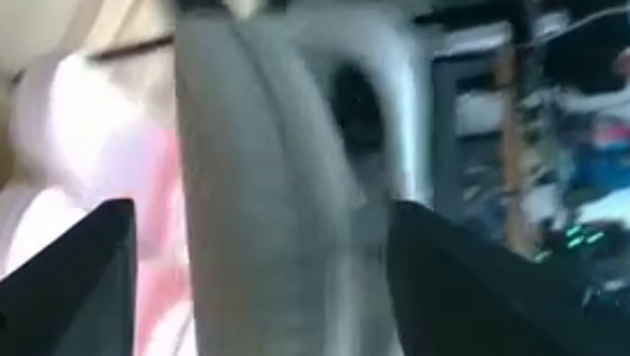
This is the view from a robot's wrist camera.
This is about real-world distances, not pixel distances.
The spot at (47,206) from the spot at (84,290), distance? Round it. Answer in a sentence.
The distance separating the spot at (47,206) and the spot at (84,290) is roughly 33 cm.
How far back from the lens is the spot at (167,100)? Round it. Answer in a sentence.
By my estimate, the spot at (167,100) is 68 cm from the camera.
Say which is more distant from the camera: the spot at (511,204) or the spot at (571,47). Answer in a sentence.
Of the pair the spot at (511,204) and the spot at (571,47), the one farther out is the spot at (571,47).
distance camera the spot at (47,206)
Round it. Answer in a sentence.
The spot at (47,206) is at a depth of 39 cm.
Is the spot at (617,56) more in the foreground than the spot at (84,290)? (Y/N)
N.
Could you estimate how far the spot at (86,38) is from the camera? Round it. Answer in a sentence.
The camera sees the spot at (86,38) at a depth of 57 cm.
